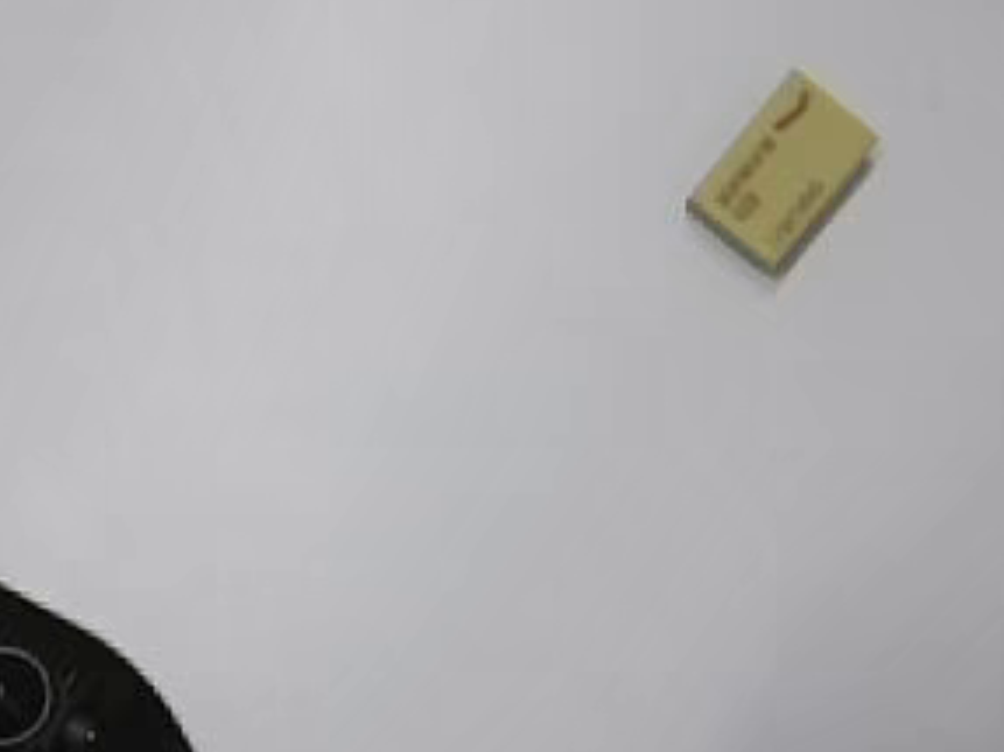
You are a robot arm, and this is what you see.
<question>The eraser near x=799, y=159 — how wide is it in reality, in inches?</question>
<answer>0.9 inches.</answer>
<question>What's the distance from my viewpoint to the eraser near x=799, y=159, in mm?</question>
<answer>323 millimetres.</answer>
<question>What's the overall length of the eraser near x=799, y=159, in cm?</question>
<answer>3.4 centimetres.</answer>
